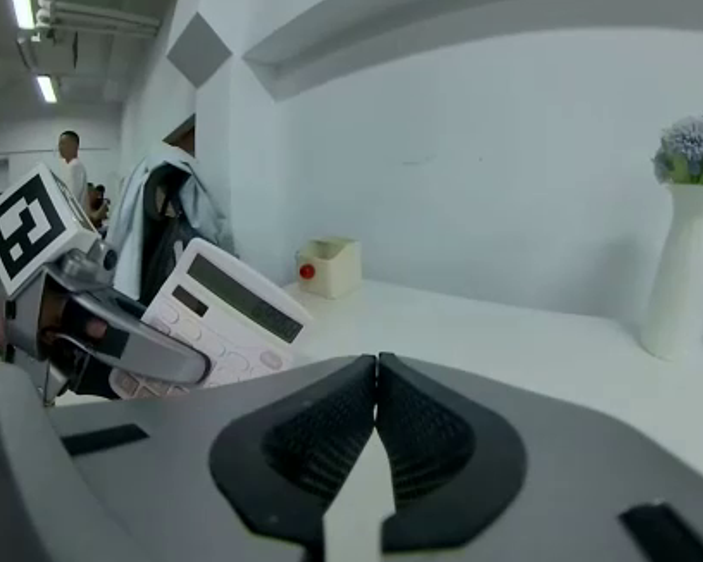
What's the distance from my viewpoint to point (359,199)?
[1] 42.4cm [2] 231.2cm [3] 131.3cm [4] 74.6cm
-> 4
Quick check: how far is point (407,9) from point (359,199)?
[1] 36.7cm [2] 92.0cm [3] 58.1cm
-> 3
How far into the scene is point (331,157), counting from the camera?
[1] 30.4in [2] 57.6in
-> 1
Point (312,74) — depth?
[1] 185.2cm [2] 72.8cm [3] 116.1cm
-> 2
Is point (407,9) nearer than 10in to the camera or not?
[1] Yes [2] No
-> 2
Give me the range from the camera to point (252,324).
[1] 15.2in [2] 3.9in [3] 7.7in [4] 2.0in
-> 3
